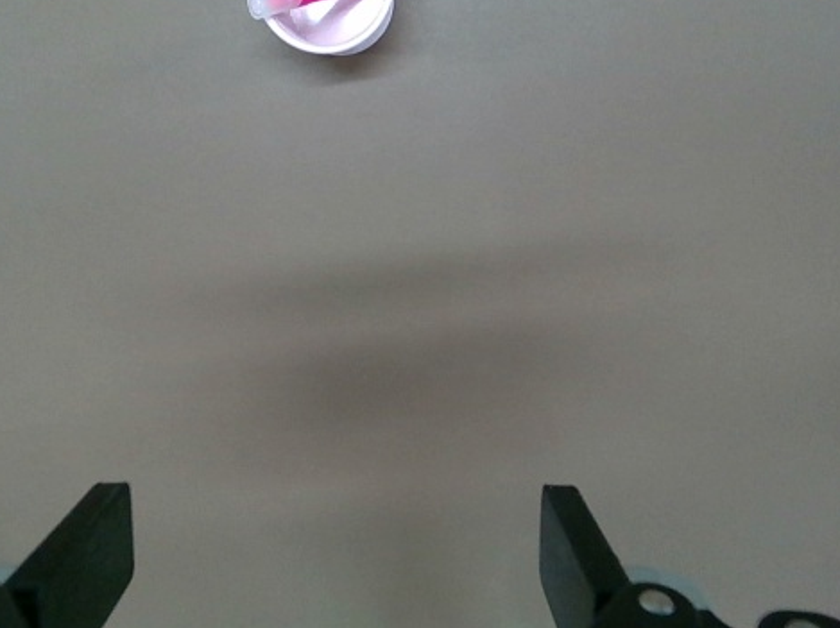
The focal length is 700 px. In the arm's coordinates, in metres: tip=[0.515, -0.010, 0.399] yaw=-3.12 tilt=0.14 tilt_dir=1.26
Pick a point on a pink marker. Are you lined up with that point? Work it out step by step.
Pink marker: pixel (264, 6)
Where the gripper would land: (392, 208)
Error right in the picture ≈ -0.071 m
Error up in the picture ≈ 0.146 m
Picture right, in the arm's axes = (cos(yaw), sin(yaw)) = (cos(-3.12), sin(-3.12)) = (-1.000, -0.022)
Picture up, in the arm's axes = (-sin(yaw), cos(yaw)) = (0.022, -1.000)
Move = error right * picture right + error up * picture up = -0.071 * (-1.000, -0.022) + 0.146 * (0.022, -1.000) = (0.074, -0.144) m
Goal = tip + move = (0.515, -0.010) + (0.074, -0.144) = (0.589, -0.154) m
Length of the move = sqrt(0.074^2 + (-0.144)^2) = 0.162 m
Lined up (within 0.02 m)? 0.162 >= 0.02, so no
